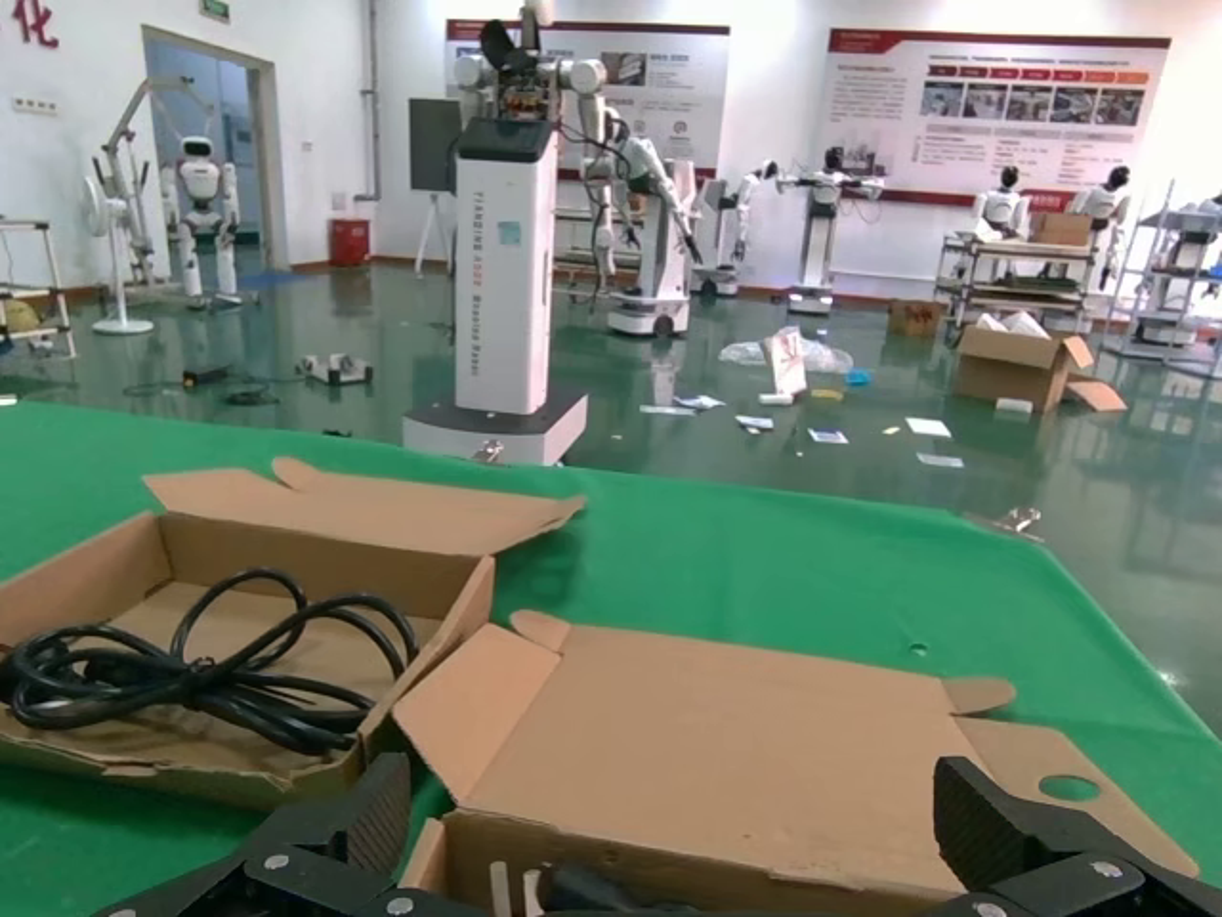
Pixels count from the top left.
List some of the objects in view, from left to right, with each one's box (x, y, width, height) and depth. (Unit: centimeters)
open brown cardboard box: [0, 458, 584, 350], 49.7 cm
coiled black cable: [6, 567, 412, 190], 39.1 cm
white humanoid robot: [160, 136, 82, 170], 550.4 cm
open brown cardboard box: [393, 611, 802, 306], 33.9 cm
white humanoid robot: [403, 0, 202, 464], 268.7 cm
red and white poster: [445, 19, 284, 157], 637.3 cm
white humanoid robot: [605, 109, 96, 227], 545.4 cm
white humanoid robot: [693, 160, 86, 136], 670.7 cm
clear plastic bag: [718, 338, 135, 36], 497.8 cm
white humanoid robot: [777, 147, 107, 168], 660.5 cm
red and white poster: [811, 29, 359, 179], 615.0 cm
metal cart: [936, 233, 158, 99], 590.6 cm
open brown cardboard box: [955, 327, 172, 86], 440.8 cm
white humanoid robot: [1067, 166, 63, 122], 573.5 cm

